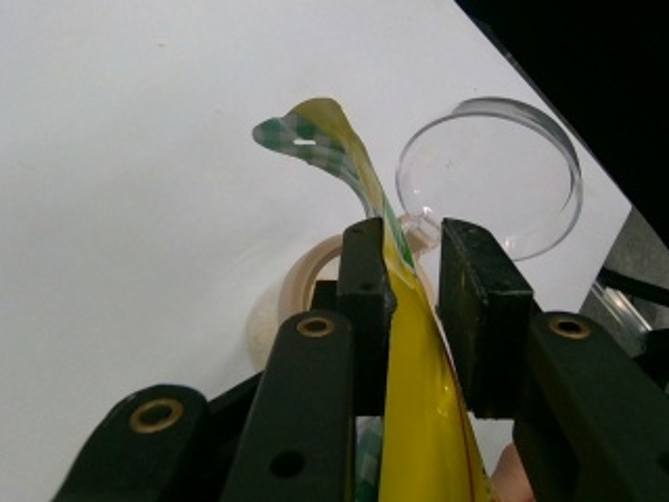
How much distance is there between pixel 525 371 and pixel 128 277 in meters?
0.242

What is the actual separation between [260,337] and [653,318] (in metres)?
1.503

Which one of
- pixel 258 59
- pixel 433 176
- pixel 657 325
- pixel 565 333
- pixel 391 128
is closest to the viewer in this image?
pixel 565 333

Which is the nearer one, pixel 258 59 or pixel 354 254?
pixel 354 254

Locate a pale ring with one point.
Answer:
[302, 287]

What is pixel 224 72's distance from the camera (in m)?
0.326

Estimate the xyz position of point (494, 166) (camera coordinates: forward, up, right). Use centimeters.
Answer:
(18.9, 3.6, 6.9)

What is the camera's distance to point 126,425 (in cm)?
5.9

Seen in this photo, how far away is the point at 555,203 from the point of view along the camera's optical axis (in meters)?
0.183

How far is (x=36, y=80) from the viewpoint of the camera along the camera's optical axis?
27.9cm

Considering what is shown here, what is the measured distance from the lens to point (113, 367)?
251mm

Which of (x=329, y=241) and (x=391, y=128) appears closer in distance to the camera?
(x=329, y=241)

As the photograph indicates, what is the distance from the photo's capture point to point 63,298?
0.825 feet

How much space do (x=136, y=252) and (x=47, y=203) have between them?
5.3 centimetres

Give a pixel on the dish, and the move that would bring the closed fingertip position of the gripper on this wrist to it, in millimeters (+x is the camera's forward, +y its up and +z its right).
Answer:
(490, 174), offset (82, 40, 50)

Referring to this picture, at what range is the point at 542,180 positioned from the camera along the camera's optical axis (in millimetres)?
180

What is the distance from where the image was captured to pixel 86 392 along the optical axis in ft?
0.798

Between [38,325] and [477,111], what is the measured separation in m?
0.239

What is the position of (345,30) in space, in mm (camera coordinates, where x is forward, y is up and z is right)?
(380, 186, 10)
